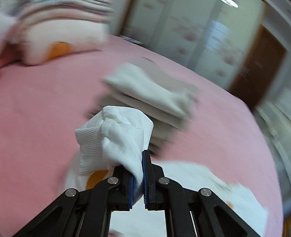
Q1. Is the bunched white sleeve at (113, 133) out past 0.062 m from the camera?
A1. yep

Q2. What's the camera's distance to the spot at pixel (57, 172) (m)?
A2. 0.199 m

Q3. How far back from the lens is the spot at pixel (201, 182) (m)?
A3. 0.300 m

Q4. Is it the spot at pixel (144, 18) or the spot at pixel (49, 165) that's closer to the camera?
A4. the spot at pixel (49, 165)

